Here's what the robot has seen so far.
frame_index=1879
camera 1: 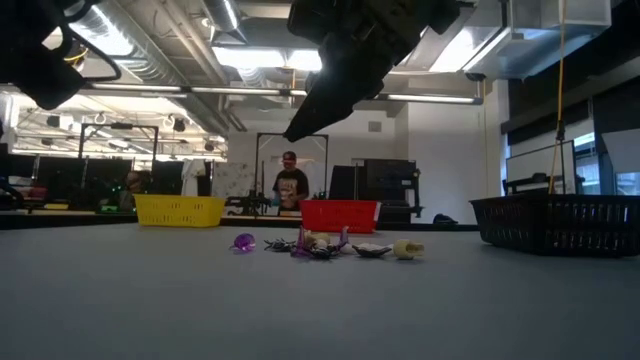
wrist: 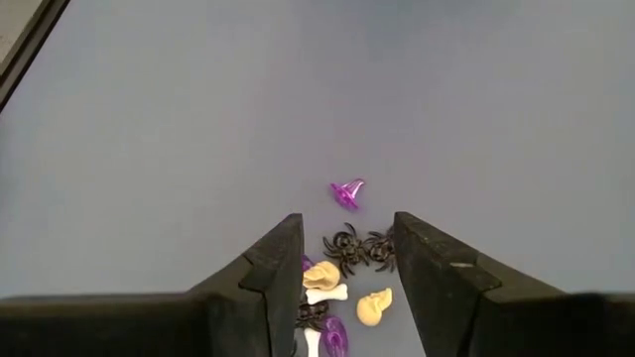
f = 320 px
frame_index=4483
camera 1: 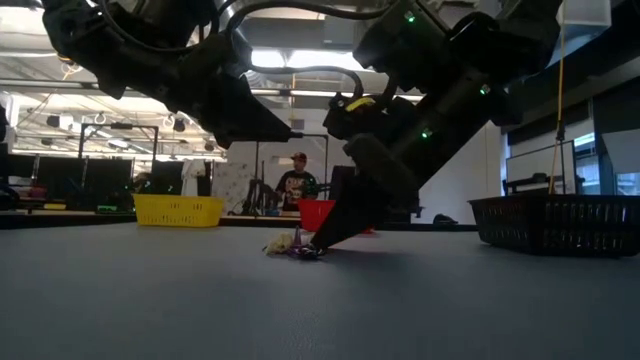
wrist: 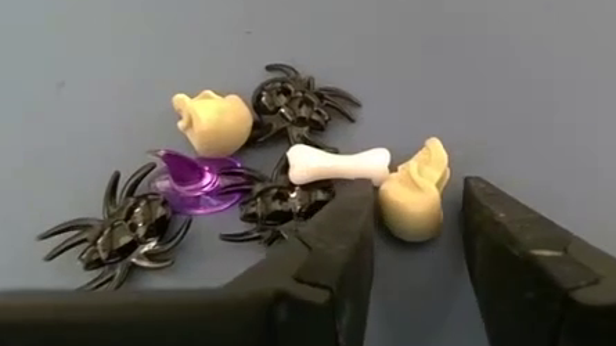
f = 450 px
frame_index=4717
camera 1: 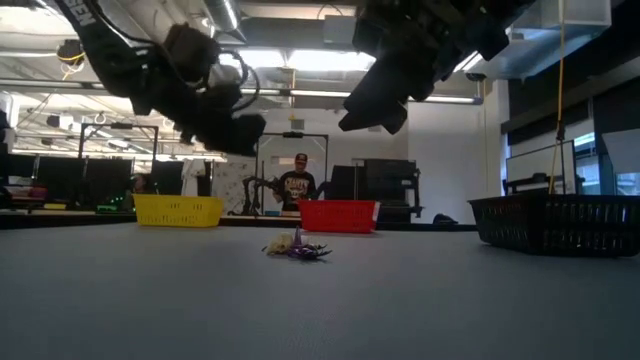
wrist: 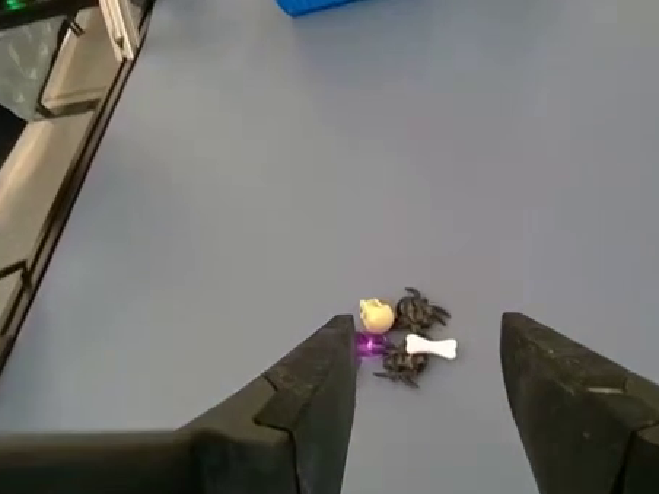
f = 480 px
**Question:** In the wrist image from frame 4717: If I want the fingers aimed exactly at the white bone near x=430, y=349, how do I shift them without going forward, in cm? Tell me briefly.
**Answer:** Shift it 1.3 cm to the right and 6.6 cm down.

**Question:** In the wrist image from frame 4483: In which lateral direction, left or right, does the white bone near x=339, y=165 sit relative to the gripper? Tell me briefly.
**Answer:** The white bone near x=339, y=165? left.

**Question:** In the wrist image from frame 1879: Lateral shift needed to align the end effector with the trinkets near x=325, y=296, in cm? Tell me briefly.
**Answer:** Around 0.5 cm to the left.

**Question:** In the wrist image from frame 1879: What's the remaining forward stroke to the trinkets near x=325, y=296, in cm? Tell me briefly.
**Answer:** Approx. 5.9 cm.

